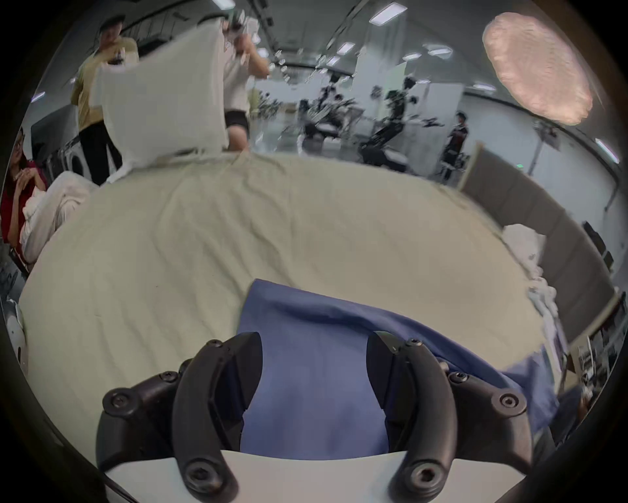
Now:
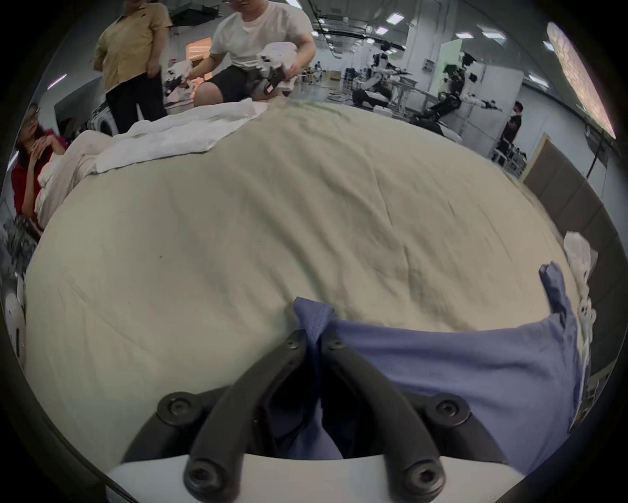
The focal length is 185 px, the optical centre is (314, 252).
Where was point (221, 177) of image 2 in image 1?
[187, 233]
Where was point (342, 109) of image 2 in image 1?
[281, 158]
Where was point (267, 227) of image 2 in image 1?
[216, 266]
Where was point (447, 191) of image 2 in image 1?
[351, 223]
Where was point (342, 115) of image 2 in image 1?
[279, 166]
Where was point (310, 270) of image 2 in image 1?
[239, 288]
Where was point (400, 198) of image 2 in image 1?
[304, 237]
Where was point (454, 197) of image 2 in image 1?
[357, 227]
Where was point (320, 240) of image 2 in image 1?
[246, 271]
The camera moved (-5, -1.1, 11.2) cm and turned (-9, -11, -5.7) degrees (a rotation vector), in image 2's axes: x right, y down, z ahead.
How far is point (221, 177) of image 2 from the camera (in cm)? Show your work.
Match in image 1: (187, 233)
Lens distortion: too large to triangulate
Depth by eye ≈ 18.5 cm
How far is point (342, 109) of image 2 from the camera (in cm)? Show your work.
Match in image 1: (281, 158)
Lens distortion: too large to triangulate
Depth by eye ≈ 45.5 cm
